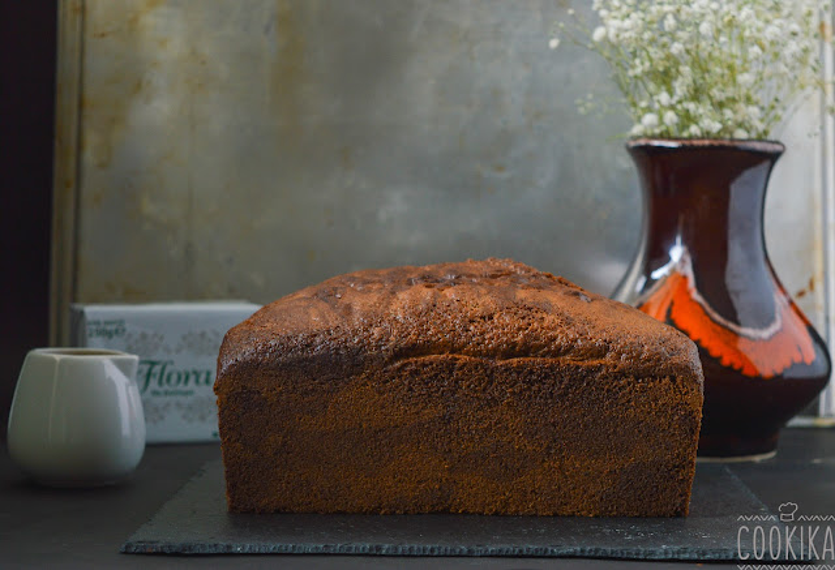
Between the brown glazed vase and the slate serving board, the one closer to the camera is the slate serving board.
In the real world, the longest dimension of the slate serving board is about 25.2 cm.
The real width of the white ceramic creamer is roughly 5.9 cm.
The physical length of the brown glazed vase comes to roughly 15.3 cm.
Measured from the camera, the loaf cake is 59.4 cm away.
